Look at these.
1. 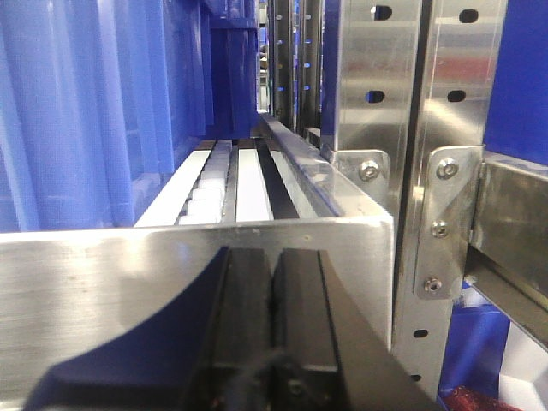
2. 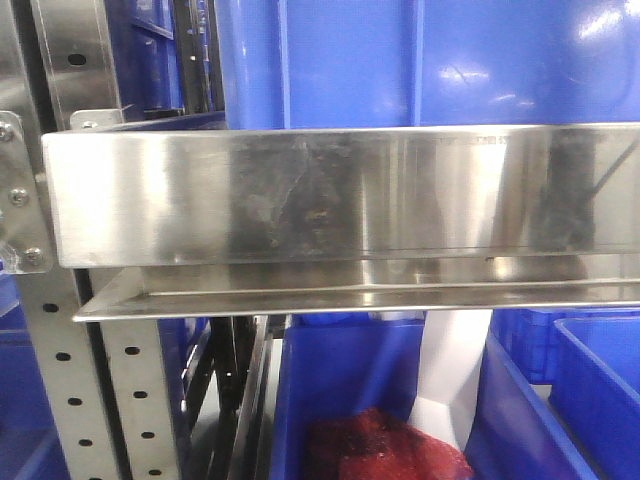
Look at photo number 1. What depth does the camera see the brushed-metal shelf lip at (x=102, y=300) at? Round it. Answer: 6in
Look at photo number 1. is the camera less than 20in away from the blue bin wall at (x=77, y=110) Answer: yes
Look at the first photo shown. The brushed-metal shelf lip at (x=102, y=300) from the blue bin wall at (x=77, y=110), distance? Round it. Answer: 3in
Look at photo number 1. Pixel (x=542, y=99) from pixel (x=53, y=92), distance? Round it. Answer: 11in
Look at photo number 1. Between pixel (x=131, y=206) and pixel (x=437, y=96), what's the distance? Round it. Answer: 8in
